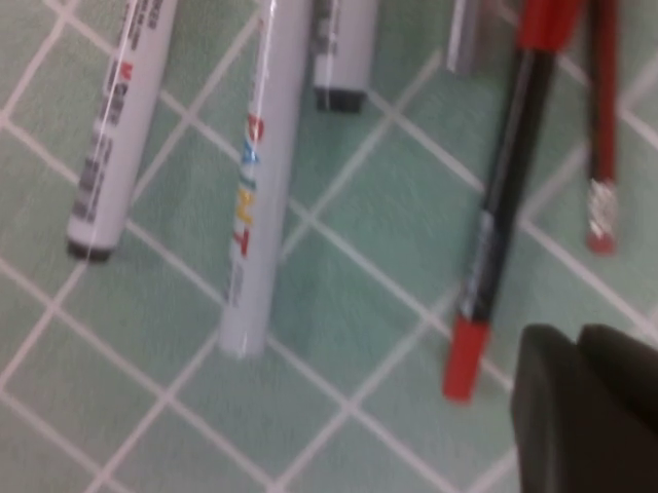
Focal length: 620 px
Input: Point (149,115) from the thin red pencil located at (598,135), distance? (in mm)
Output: It's about 131 millimeters.
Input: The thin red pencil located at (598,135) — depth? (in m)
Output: About 0.175 meters from the camera.
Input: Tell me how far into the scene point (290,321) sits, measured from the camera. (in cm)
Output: Approximately 20.4 centimeters.
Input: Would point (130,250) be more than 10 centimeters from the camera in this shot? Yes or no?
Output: Yes.
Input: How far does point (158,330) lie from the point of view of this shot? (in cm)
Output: Maybe 21.1 centimeters.
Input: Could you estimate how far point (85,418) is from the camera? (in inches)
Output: About 8.8 inches from the camera.
